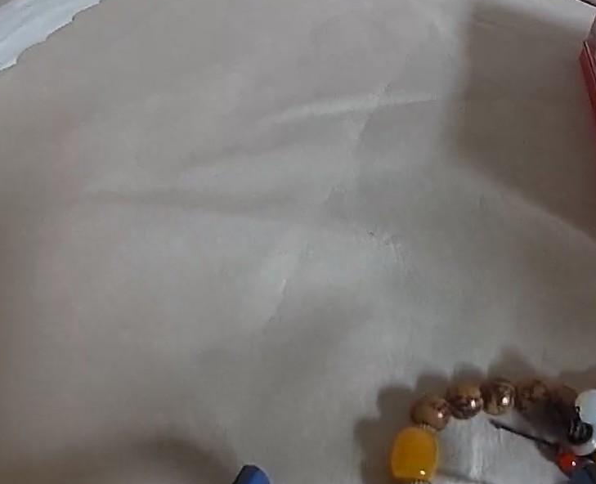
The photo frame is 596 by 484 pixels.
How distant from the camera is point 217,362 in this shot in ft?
0.51

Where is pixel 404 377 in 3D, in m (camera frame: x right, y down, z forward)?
(0.032, 0.041, 0.147)

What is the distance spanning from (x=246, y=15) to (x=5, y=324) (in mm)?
267

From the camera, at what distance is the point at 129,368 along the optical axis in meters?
0.15

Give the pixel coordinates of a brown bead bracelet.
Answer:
(485,467)

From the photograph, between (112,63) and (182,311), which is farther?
(112,63)

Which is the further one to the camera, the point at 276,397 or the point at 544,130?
the point at 544,130

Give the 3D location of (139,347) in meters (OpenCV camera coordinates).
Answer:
(-0.054, 0.032, 0.160)

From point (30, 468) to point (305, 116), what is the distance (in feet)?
0.62

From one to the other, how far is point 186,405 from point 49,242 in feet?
0.34

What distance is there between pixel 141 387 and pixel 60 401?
0.100 feet

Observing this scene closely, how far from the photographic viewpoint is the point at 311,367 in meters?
0.15

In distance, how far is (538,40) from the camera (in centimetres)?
32.5

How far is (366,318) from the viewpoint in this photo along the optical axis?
0.16 metres

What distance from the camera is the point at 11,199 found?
8.65 inches

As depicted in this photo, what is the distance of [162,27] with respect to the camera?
33.9 centimetres

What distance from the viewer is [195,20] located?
342mm
